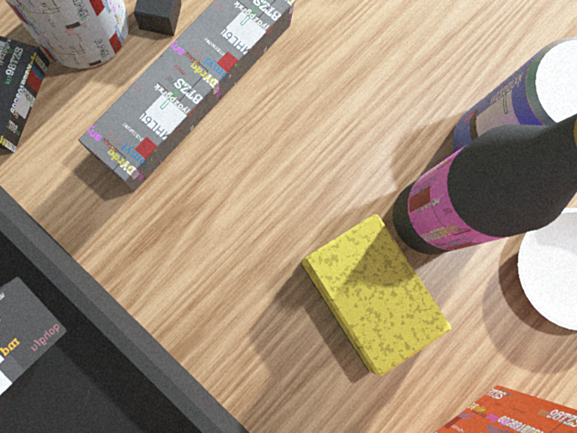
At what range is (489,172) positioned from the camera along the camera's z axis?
0.946 ft

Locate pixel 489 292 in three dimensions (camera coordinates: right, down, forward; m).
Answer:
(0.155, 0.059, 0.439)

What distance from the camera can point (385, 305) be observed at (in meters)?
0.398

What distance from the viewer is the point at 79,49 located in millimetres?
402

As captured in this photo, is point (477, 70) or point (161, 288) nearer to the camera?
point (161, 288)

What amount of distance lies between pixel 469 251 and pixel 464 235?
10.5cm

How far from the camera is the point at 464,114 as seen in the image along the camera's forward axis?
44.4cm

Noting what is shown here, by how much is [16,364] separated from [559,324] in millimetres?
366

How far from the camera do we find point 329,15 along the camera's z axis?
1.519ft

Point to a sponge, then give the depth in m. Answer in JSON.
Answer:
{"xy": [375, 295], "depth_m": 0.399}

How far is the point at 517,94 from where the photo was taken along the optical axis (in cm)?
34.9

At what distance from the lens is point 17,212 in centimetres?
38.2

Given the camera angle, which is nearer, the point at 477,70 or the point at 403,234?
the point at 403,234

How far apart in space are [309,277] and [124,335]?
147mm

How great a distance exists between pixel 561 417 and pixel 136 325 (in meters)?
0.278

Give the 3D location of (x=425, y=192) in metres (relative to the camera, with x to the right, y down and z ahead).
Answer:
(0.089, -0.015, 0.366)

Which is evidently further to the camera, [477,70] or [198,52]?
[477,70]

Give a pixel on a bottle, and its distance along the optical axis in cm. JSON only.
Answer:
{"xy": [520, 175], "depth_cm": 27.2}

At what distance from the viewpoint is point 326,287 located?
1.301ft
